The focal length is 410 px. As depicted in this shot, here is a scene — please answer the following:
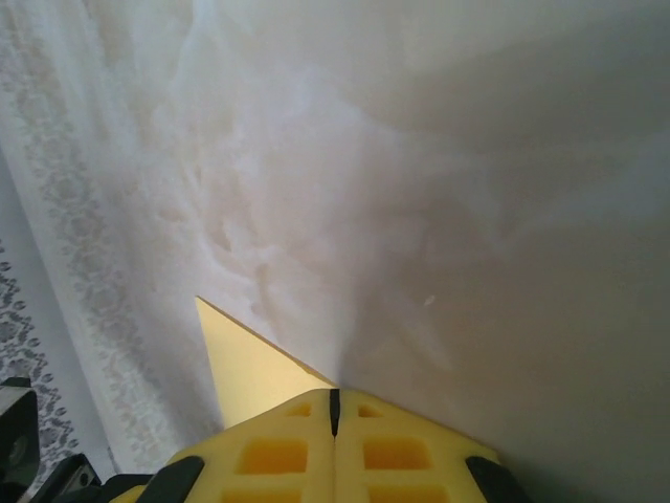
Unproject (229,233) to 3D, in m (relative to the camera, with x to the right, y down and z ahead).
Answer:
(-0.029, -0.006, 0.113)

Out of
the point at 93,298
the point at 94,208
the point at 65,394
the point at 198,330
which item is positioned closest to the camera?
the point at 198,330

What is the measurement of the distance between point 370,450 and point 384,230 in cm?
3.8

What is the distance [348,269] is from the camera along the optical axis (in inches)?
3.14

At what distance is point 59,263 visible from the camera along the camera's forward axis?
16.65 inches

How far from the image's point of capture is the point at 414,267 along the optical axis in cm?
6.7

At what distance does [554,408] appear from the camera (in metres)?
0.056

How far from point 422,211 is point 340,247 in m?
0.021

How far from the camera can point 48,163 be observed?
29.5 cm

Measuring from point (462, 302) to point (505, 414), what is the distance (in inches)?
0.73

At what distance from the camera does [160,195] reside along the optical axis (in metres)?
0.143

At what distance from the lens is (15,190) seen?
22.40 inches

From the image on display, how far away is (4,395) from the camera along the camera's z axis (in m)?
0.150

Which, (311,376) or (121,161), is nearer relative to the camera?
(311,376)

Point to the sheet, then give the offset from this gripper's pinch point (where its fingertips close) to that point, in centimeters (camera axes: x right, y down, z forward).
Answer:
[246,367], offset (-2.9, 0.0, 3.8)

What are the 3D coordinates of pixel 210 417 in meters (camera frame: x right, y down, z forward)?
(-0.054, 0.071, 0.179)

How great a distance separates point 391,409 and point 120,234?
0.562 ft

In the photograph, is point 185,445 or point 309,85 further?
point 185,445
